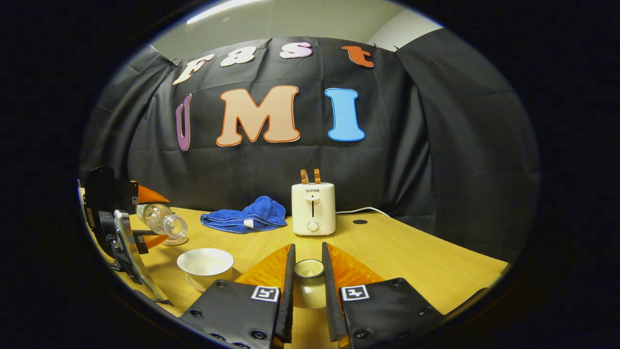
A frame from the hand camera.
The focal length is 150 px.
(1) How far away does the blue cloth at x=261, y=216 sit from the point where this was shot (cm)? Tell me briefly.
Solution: The camera sees the blue cloth at x=261, y=216 at a depth of 54.3 cm.
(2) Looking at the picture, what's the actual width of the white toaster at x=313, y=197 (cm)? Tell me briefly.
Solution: The white toaster at x=313, y=197 is approximately 13.1 cm in width.
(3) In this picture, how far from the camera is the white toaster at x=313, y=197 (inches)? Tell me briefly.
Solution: The white toaster at x=313, y=197 has a depth from the camera of 17.4 in.
